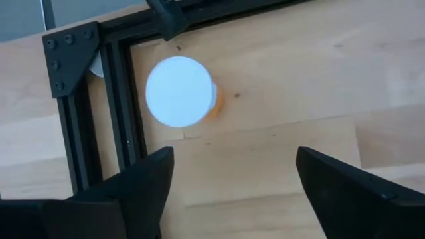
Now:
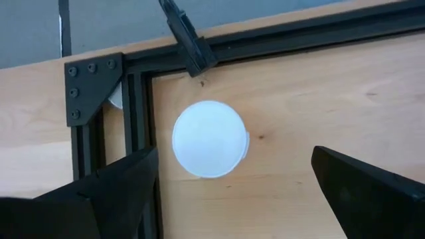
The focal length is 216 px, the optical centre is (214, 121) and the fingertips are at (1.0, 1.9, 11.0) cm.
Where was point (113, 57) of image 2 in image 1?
[89, 27]
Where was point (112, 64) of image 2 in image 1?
[88, 33]
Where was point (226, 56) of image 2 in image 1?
[197, 18]
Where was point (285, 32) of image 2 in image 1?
out of view
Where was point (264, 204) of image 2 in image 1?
[242, 156]
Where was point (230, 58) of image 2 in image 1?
[201, 20]
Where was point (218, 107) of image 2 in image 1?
[187, 63]
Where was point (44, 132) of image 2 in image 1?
[34, 107]
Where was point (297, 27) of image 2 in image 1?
out of view
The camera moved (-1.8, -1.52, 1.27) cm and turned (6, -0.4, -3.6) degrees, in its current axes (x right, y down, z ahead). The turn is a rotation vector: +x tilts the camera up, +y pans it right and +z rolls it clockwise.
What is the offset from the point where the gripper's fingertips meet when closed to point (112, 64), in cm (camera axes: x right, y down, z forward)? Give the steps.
Match in image 1: (88, 33)
Lens distortion: small
Without the rotation = (88, 33) rotated by (-6, 0.4, 3.6) degrees = (100, 51)
Disparity in y = 51 − 64 = -13 px
Pixels from centre = 51 − 121 = -70 px
Depth = (focal length × move down − pixels from centre × move ahead) ÷ disparity = (216 × (-1.52) − (-70) × 1.27) ÷ (-13) = (-328.32 − (-88.9)) ÷ (-13) = -239.42 ÷ (-13) = 18.4 cm
Right of the camera ≈ -8.8 cm
Down from the camera ≈ -5.0 cm
Offset = (right, down, depth) − fingertips = (-8.8, -5.0, 18.4) − (1.0, 1.9, 11.0) = (-9.8, -6.9, 7.4) cm
If I closed now, would that point be between the fingertips? no
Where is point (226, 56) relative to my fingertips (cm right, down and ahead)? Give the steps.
Match in image 1: (197, 18)
Lens distortion: small
Without the rotation = (197, 18) rotated by (-6, 0.4, 3.6) degrees = (205, 44)
Disparity in x = 205 − 226 = -21 px
Pixels from centre = 205 − 214 = -9 px
Depth = (focal length × move right − pixels from centre × move ahead) ÷ disparity = (216 × (-1.8) − (-9) × 1.27) ÷ (-21) = (-388.8 − (-11.43)) ÷ (-21) = -377.37 ÷ (-21) = 18.0 cm
Right of the camera = (x − centre x) × depth ÷ focal length = (226 − 214) × 18.0 ÷ 216 = 1.0 cm
Down from the camera = (y − centre y) × depth ÷ focal length = (56 − 121) × 18.0 ÷ 216 = -5.4 cm
Offset = (right, down, depth) − fingertips = (1.0, -5.4, 18.0) − (1.0, 1.9, 11.0) = (0.0, -7.3, 7.0) cm
If I closed now, would that point be between the fingertips? no
